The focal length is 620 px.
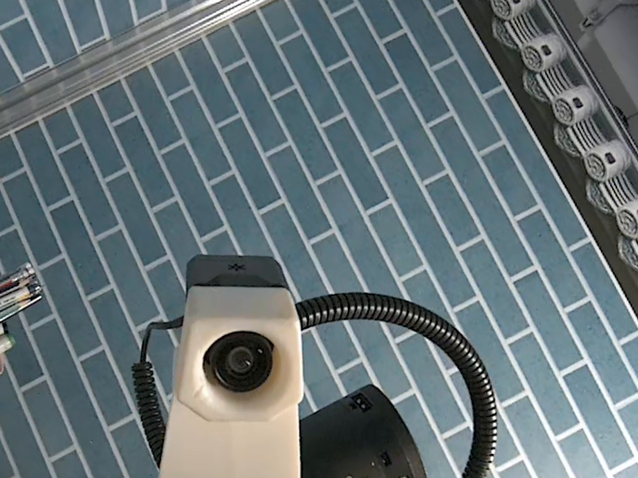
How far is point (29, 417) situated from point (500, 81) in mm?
723

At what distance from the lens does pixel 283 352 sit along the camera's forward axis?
18.4 cm

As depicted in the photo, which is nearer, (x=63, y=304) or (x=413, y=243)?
(x=63, y=304)

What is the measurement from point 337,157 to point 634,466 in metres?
0.505

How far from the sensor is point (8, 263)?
0.746 metres

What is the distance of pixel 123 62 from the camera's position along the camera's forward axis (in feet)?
2.681

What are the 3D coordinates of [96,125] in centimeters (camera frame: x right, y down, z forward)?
(-29.5, -13.3, 80.9)

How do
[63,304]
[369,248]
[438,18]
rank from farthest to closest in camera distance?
[438,18] > [369,248] > [63,304]

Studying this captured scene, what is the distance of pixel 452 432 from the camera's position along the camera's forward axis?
762 mm

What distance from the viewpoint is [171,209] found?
2.605 ft

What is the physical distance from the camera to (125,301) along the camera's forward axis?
0.756 metres

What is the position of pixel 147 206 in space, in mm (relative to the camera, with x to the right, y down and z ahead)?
(-225, -35, 791)

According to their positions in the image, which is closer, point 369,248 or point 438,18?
point 369,248

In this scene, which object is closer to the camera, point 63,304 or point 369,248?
point 63,304

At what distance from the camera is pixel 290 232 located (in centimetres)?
80.7

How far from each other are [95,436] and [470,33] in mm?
687

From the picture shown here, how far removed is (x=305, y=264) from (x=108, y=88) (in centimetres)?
33.6

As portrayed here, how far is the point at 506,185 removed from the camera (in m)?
0.860

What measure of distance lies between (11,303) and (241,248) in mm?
293

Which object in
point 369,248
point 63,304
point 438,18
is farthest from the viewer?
point 438,18

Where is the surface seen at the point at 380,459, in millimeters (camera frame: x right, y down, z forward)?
(25, 90, 263)

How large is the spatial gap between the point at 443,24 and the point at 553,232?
0.960 ft

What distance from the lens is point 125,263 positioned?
768 mm
